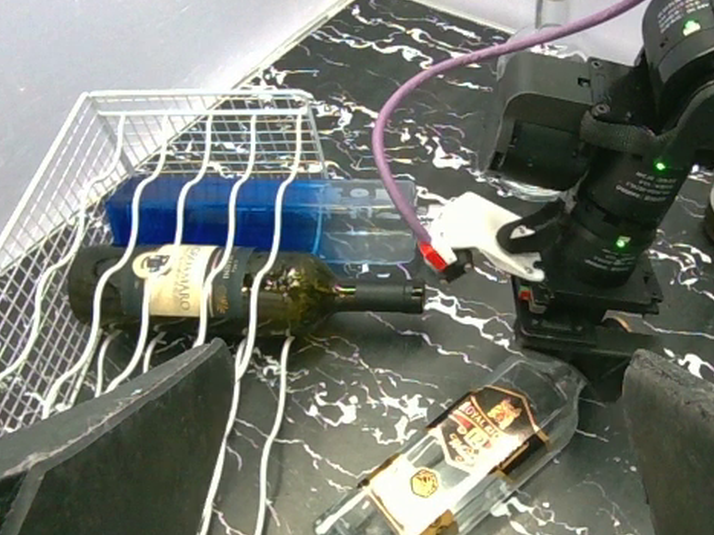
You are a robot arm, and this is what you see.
Lateral shift needed to align the end effector with the printed label located at x=172, y=268?
(A) 209 millimeters right
(B) 209 millimeters left
Answer: B
Tell me how far into the scene the printed label located at x=172, y=268 sits, measured from the camera.
(A) 1032 millimeters
(B) 3840 millimeters
(C) 1991 millimeters
(D) 535 millimeters
Answer: D
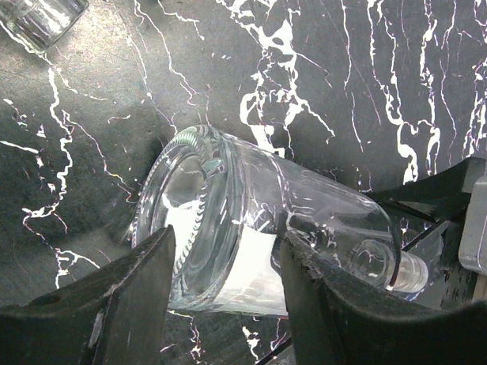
Lateral shift needed to align the end effector with the bottle located at x=235, y=197?
Answer: 5 millimeters right
Tell me how far into the scene the bottle located at x=235, y=197 sits, measured from the camera.
(A) 323 millimeters
(B) 156 millimeters
(C) 668 millimeters
(D) 1382 millimeters
Answer: B
